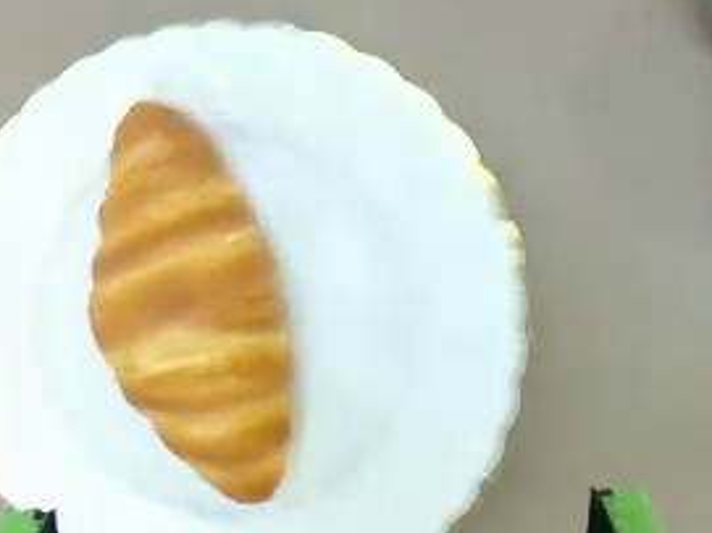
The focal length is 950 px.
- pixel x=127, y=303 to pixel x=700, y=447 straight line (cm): 21.5
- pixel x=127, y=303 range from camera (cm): 30.7
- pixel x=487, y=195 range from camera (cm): 32.5
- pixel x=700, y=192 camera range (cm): 33.2
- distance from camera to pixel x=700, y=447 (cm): 33.6
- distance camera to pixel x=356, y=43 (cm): 34.2
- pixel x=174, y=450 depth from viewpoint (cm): 32.4
